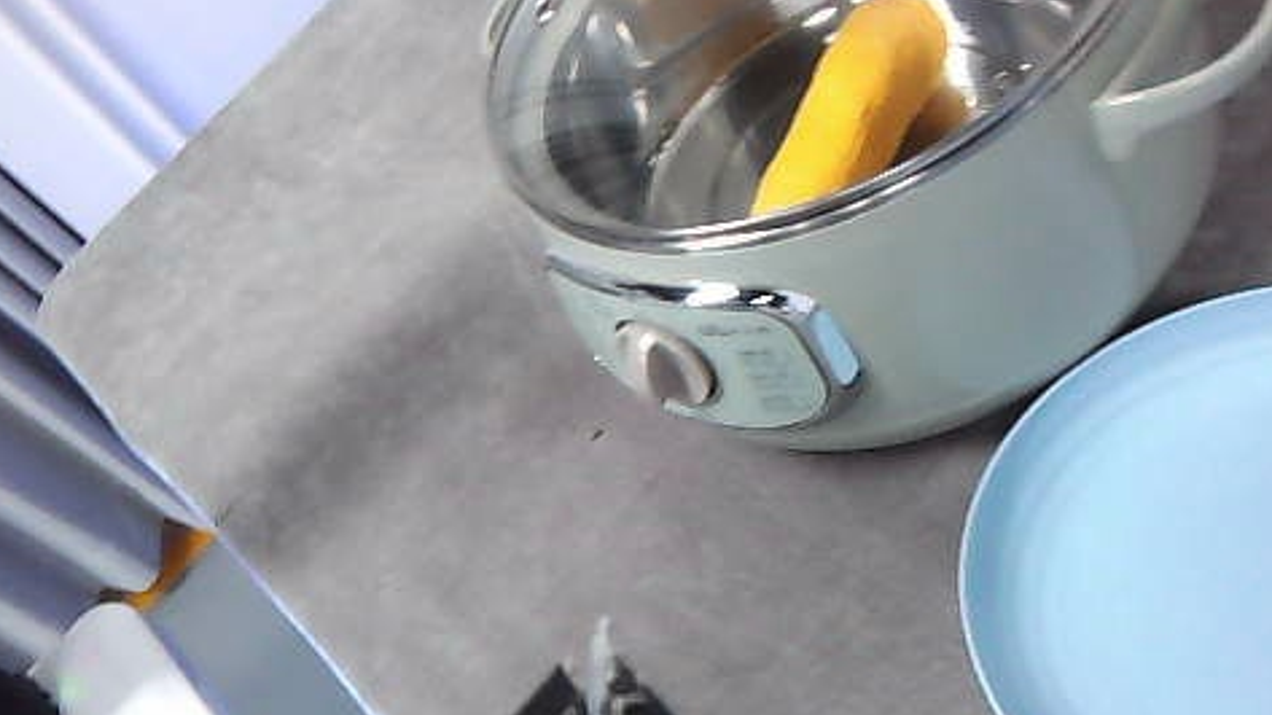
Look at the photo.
[request] Does the width of the round knob @ 660,361 exceed 3.5 inches? Yes or no?
[reply] no
[request] From where this photo was taken, how far away is the round knob @ 660,361?
[reply] approx. 16.1 inches
[request] depth from camera for the lid @ 660,47
[reply] approx. 19.4 inches
